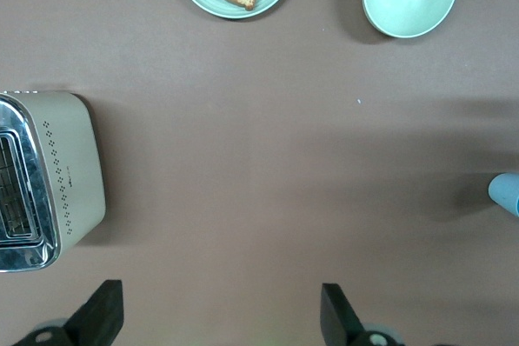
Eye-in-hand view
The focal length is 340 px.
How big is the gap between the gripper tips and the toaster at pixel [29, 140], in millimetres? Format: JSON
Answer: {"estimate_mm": 394}
